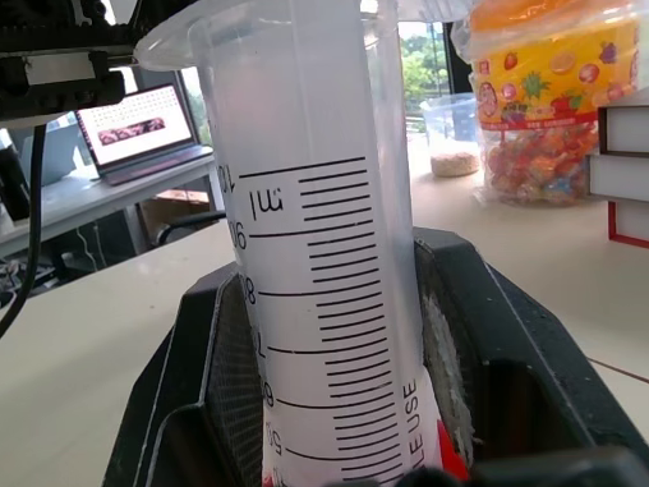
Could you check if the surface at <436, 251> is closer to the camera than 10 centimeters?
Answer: Yes.
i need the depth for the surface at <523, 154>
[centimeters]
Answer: Around 47.6 centimeters.
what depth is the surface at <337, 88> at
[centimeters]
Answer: Around 7.4 centimeters.
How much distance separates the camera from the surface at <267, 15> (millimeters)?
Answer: Around 71 millimeters.
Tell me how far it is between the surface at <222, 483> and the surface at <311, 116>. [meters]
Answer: Around 0.052 meters.
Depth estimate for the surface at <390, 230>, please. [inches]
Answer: Around 3.1 inches.
